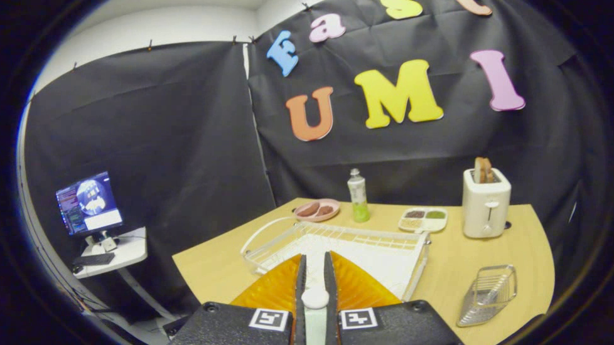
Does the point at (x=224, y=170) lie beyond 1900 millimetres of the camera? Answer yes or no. no
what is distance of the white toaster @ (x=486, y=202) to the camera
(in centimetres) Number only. 34.1
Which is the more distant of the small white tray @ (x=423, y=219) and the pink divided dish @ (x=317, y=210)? pink divided dish
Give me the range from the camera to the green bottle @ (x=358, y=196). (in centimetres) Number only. 67.9
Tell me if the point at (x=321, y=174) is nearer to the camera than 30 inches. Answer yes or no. no
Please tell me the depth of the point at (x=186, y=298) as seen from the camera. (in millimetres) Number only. 791
